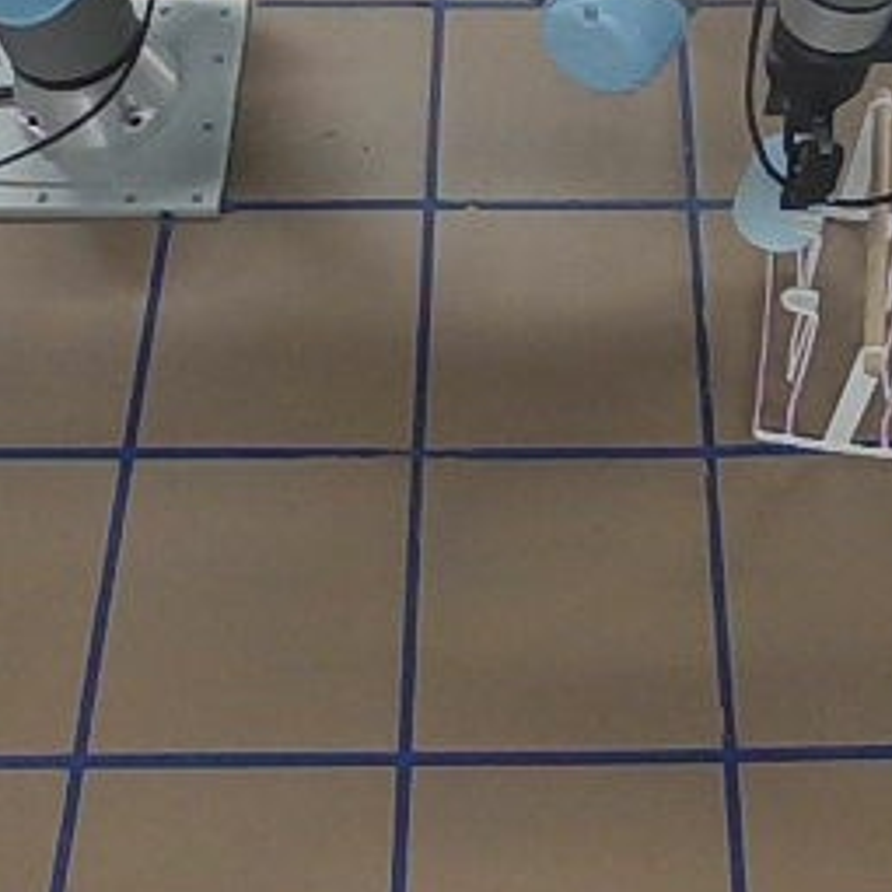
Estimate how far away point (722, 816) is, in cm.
92.3
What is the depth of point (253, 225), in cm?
117.2
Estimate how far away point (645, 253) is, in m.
1.152
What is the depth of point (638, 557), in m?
1.016
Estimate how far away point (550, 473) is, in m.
1.050
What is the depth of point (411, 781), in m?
0.936
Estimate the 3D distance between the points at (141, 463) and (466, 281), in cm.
31.2
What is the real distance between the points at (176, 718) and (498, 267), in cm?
44.8
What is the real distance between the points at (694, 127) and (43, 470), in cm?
64.8
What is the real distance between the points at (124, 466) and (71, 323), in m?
0.148
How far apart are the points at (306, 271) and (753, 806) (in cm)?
57.3
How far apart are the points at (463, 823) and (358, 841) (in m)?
0.075
